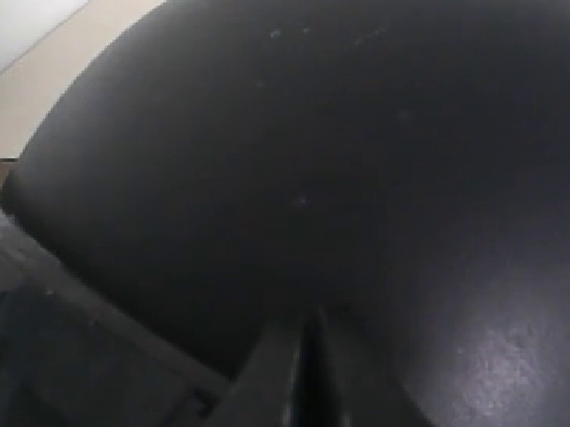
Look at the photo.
Compute the depth of pixel column 539, row 426 in camera coordinates. approximately 5 inches
Tell me the distance between pixel column 439, row 177 and pixel column 539, row 426. approximately 2 inches
Give the 3D distance separating pixel column 411, row 361 and pixel column 434, row 201. approximately 1 inch
Please report the distance between the lens and pixel column 411, row 361. approximately 5 inches
please estimate depth for pixel column 439, row 177 approximately 6 inches
